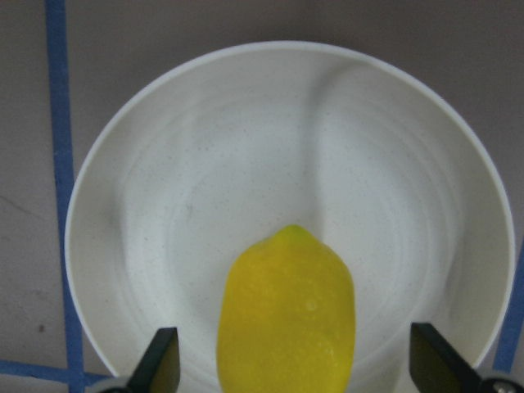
- claw tip to the bowl at pixel (263, 137) distance: 89 millimetres
